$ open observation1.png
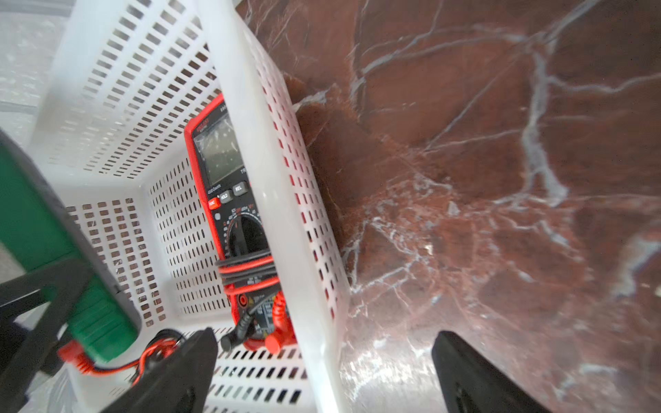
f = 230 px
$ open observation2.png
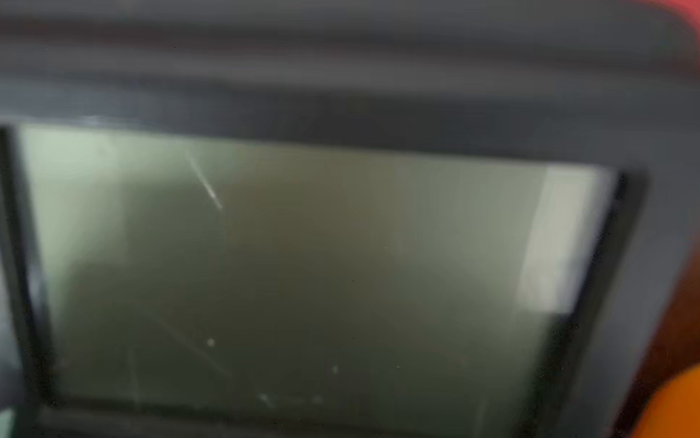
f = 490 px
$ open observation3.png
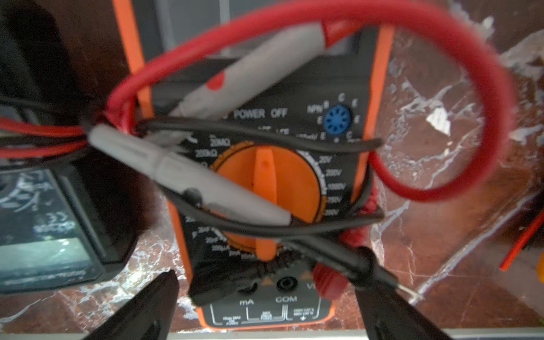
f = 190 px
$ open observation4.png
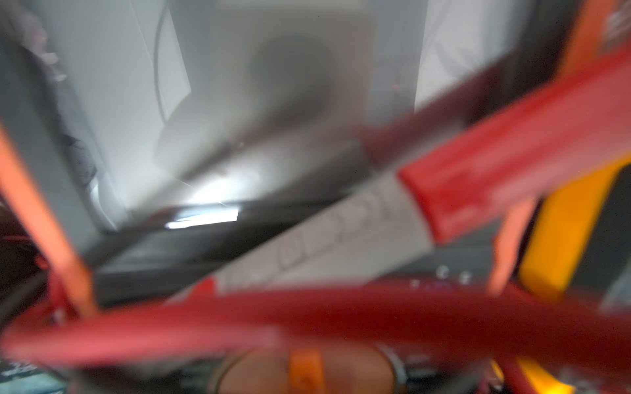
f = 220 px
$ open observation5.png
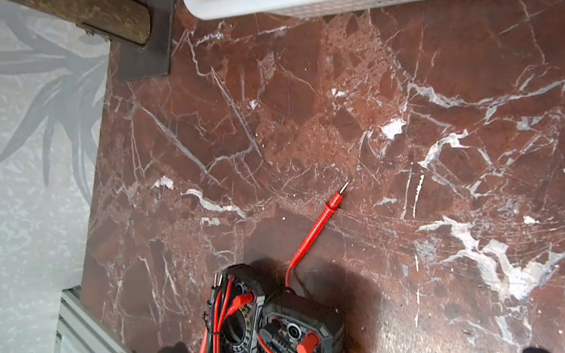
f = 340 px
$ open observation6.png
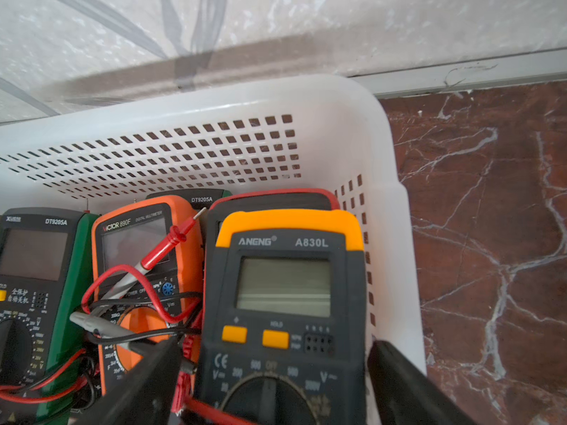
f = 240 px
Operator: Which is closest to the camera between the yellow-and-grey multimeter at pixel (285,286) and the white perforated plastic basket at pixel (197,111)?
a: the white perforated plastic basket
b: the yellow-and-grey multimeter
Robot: b: the yellow-and-grey multimeter
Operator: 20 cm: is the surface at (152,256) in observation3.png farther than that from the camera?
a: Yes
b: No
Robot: b: No
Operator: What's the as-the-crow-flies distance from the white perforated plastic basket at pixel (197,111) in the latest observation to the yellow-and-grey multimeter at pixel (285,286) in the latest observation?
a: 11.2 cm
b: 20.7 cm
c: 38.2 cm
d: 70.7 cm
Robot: a: 11.2 cm
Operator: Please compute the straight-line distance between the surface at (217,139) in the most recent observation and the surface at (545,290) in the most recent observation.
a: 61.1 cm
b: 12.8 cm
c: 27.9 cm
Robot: c: 27.9 cm
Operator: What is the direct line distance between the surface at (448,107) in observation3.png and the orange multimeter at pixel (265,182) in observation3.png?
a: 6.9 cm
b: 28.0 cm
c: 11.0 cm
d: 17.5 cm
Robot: c: 11.0 cm
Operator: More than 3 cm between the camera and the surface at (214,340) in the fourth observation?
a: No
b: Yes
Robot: b: Yes
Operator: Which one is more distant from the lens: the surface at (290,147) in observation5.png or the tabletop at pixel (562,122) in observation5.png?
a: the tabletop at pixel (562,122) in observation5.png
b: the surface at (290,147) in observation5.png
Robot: b: the surface at (290,147) in observation5.png
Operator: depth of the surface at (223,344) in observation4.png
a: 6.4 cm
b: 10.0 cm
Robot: a: 6.4 cm
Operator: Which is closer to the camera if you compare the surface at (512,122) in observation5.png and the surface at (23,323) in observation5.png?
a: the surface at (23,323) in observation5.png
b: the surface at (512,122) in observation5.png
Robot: b: the surface at (512,122) in observation5.png
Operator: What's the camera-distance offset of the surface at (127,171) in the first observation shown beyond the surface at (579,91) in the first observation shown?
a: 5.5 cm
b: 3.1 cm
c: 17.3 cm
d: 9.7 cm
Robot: c: 17.3 cm
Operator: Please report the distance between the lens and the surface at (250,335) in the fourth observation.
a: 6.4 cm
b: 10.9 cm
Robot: a: 6.4 cm
